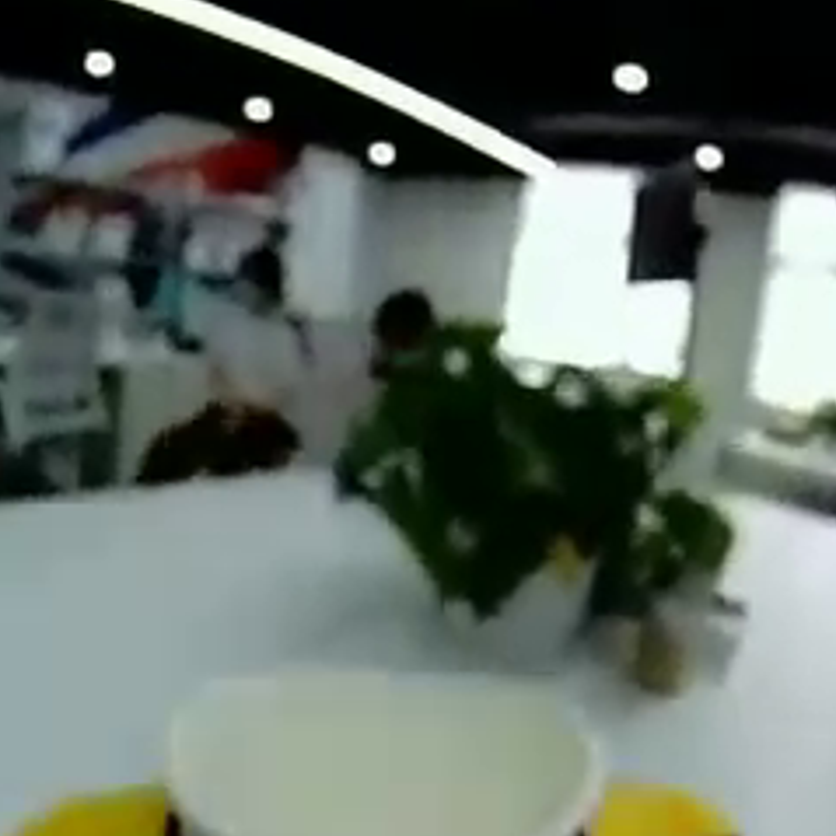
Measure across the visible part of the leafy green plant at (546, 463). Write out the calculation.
True span ≈ 22.5 cm
Edges: (506, 600), (575, 369)
Span in the image = √((575 - 506)² + (600 - 369)²) = 241 px
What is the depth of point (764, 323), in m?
4.86
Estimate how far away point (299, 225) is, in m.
6.44
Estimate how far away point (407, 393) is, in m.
0.68
